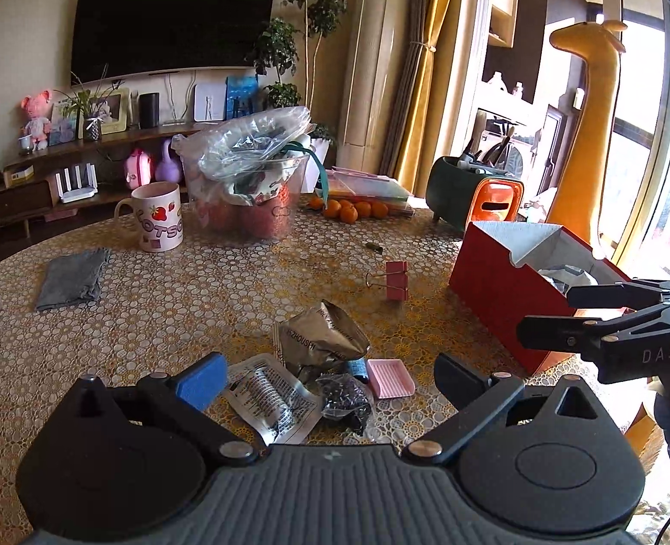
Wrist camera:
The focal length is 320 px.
Could you check which is nearer to the camera, pixel [149, 258] or the patterned tablecloth at [163, 300]? Use a full sentence. Comparing how far pixel [149, 258] and the patterned tablecloth at [163, 300] are from the camera, the nearer is the patterned tablecloth at [163, 300].
Where in the image do you see a small pink tray, and how far from the camera (in mm)? [391, 378], 309 millimetres
Find the pink binder clip. Give the pixel, then the depth in mm. [396, 280], 420 millimetres
